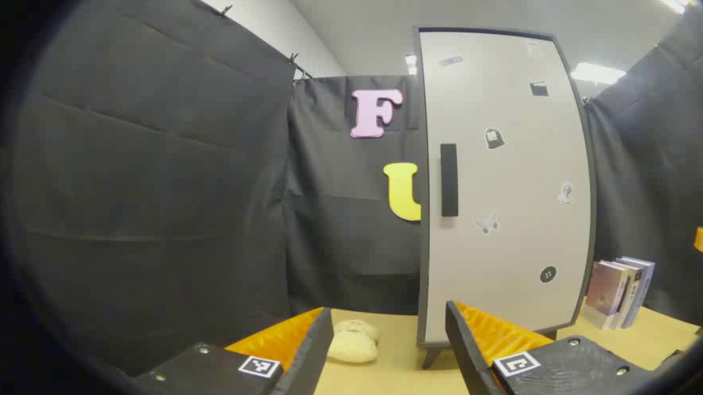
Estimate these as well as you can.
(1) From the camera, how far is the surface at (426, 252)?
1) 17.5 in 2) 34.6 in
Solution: 1
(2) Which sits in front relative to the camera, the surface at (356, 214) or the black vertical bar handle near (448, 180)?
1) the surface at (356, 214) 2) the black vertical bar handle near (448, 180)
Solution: 2
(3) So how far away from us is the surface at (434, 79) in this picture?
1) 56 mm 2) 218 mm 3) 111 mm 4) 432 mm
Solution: 4
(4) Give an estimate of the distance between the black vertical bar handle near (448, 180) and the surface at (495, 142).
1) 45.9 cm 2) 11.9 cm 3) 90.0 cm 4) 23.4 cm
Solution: 2
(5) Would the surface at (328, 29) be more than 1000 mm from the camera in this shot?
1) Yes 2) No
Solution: 1
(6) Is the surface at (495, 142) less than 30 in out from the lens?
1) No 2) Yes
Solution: 2
